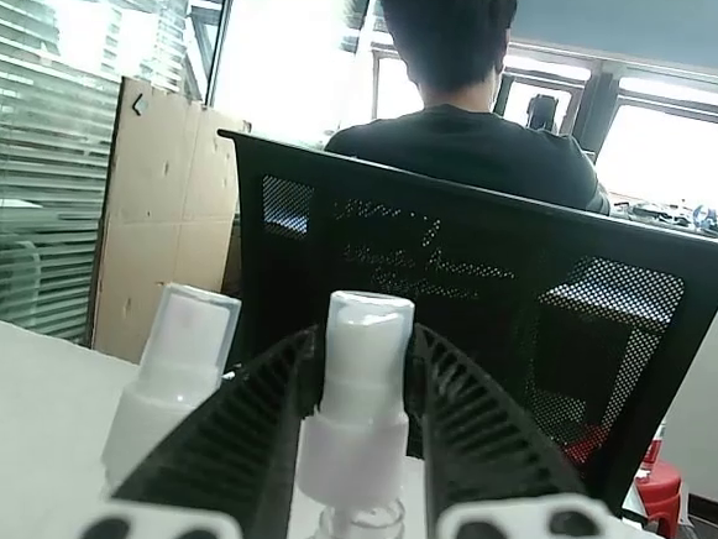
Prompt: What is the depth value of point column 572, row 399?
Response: 47.6 cm

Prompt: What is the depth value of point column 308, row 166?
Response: 49.2 cm

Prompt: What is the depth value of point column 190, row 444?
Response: 9.4 cm

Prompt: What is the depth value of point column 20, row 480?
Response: 29.8 cm

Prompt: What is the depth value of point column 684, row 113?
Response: 182.0 cm

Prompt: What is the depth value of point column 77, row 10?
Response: 98.6 cm

